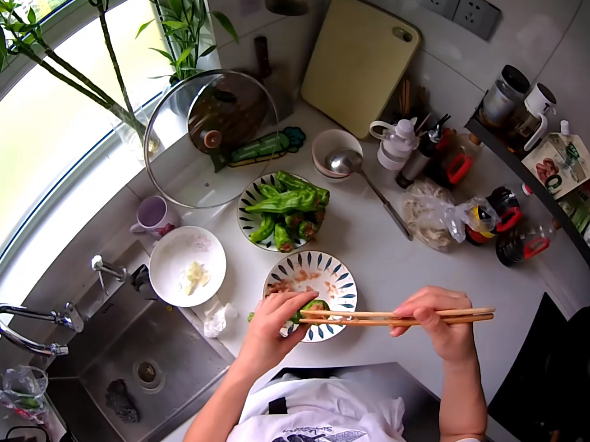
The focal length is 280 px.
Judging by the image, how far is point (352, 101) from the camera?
0.736m

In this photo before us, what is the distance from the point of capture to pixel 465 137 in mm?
578

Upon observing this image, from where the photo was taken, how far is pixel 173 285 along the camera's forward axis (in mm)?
628

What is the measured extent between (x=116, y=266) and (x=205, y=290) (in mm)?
294

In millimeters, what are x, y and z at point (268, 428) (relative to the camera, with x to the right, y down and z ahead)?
(-32, 263, 279)

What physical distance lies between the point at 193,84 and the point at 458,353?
711 millimetres

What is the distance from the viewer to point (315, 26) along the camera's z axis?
2.169ft

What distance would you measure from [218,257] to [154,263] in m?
0.169

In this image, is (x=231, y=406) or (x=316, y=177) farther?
(x=316, y=177)

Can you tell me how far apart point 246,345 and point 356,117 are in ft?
2.215

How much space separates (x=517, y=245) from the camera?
590 millimetres

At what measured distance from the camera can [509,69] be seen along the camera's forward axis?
356 mm

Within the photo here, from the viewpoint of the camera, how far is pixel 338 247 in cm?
67.6

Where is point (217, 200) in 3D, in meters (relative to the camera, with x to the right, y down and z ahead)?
(-0.287, -0.075, 1.005)

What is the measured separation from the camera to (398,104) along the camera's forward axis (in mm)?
670

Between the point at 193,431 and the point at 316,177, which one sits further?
the point at 316,177

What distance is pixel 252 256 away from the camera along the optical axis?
63.7 centimetres

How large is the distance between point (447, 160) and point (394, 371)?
0.550m

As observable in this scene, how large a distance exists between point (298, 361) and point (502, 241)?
662mm

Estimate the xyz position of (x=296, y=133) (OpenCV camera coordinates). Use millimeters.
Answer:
(4, -262, 803)
